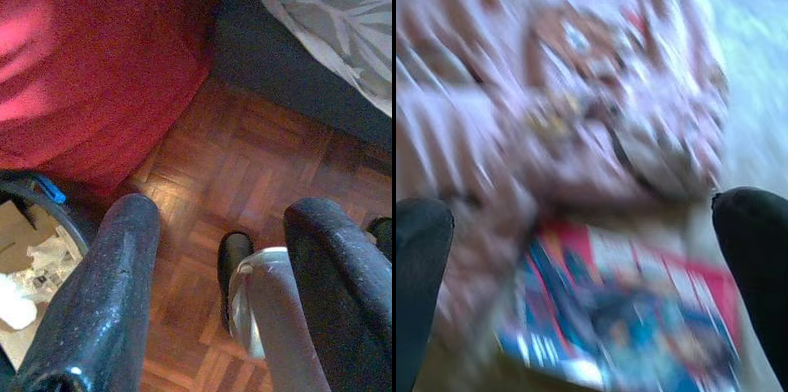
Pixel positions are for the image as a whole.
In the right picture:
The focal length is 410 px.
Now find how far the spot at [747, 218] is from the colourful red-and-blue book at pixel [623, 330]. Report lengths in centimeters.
29 cm.

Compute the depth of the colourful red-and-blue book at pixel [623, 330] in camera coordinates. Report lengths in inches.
14 in.

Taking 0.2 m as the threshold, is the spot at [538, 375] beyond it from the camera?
Yes.

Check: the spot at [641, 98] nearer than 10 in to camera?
No.

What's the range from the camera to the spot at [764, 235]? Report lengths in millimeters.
82 mm.

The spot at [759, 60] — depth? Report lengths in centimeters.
80 cm.

